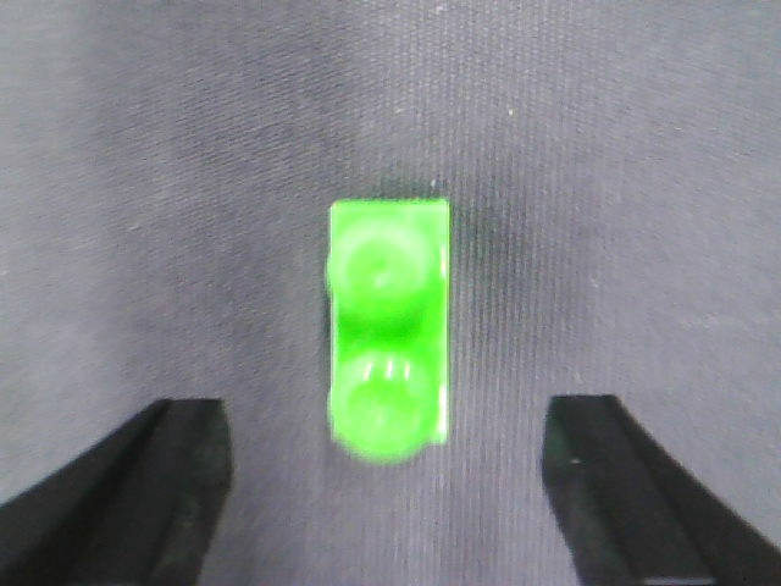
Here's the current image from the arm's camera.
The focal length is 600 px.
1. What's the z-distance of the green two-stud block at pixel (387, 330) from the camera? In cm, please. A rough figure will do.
14 centimeters
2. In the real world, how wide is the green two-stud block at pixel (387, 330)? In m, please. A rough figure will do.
0.03 meters
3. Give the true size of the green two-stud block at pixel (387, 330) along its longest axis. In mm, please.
63 millimeters
